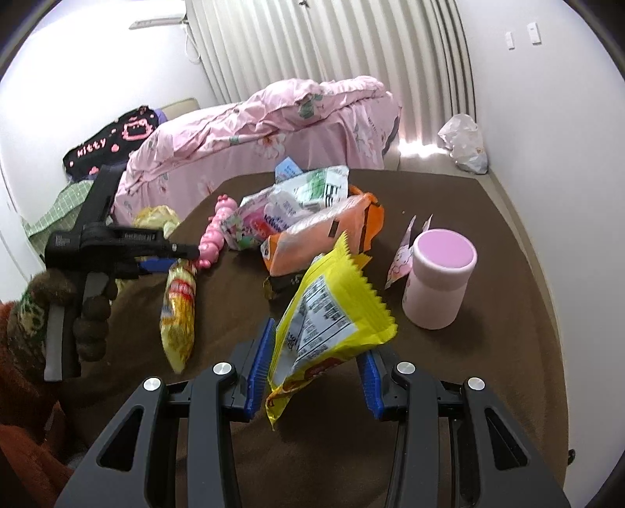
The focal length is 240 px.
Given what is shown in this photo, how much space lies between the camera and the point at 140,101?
149.8 cm

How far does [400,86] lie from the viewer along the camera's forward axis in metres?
1.592

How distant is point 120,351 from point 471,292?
378 millimetres

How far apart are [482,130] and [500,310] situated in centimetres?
193.5

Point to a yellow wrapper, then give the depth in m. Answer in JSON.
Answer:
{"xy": [328, 313], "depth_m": 0.095}

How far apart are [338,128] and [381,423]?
1.895ft

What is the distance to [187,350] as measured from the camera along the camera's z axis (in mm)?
187

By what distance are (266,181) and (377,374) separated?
1.517 ft

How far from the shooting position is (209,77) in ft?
6.819

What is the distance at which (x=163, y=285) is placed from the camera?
0.886 feet

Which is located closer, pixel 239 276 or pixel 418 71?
pixel 239 276

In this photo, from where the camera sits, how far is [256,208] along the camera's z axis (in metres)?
0.240

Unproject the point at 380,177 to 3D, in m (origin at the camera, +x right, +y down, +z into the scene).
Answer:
(0.122, -0.154, 0.408)

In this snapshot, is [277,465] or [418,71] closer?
[277,465]

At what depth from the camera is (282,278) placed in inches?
8.39

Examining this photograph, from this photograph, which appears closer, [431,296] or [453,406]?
[453,406]

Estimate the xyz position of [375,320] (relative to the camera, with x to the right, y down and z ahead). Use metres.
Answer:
(0.023, 0.021, 0.085)

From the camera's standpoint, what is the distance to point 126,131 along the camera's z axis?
1.402m
